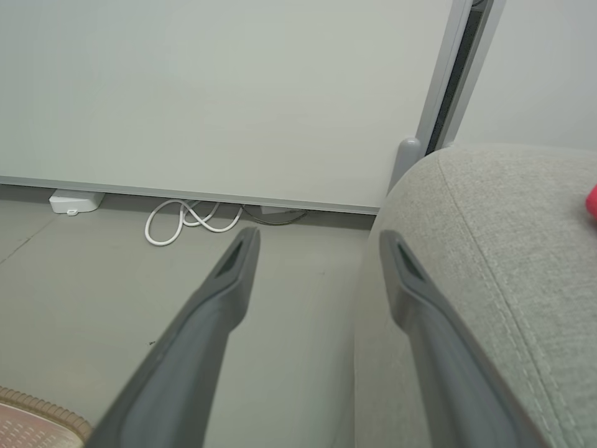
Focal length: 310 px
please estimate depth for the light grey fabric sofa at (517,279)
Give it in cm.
The depth is 14.7 cm.
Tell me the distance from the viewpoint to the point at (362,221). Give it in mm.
About 752 mm from the camera.
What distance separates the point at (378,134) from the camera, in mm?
The point at (378,134) sits about 557 mm away.
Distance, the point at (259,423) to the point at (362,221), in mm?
Looks like 488 mm.
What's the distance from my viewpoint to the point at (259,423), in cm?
Close to 40.1 cm.
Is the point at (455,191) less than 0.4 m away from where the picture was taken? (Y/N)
Y.
